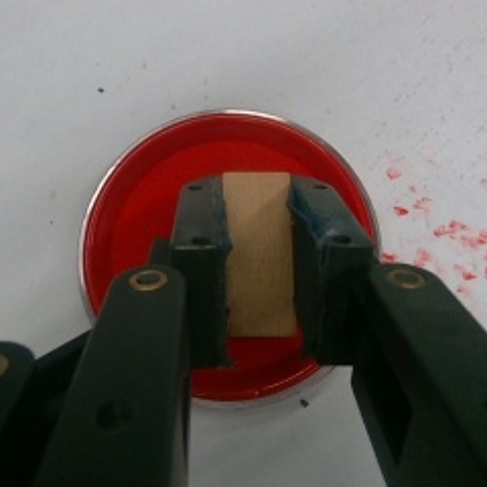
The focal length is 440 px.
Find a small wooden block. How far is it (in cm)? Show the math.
Pixel: (258, 264)
Edges: (256, 174), (262, 336)
Span in pixels = √((262 − 256)² + (336 − 174)²) = 162 px
True span ≈ 3.8 cm
Depth = focal length × true span ÷ span in pixels = 440 × 3.8 ÷ 162 = 10.3 cm
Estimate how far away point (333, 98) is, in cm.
13.6
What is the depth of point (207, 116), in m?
0.120
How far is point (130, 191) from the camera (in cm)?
12.3
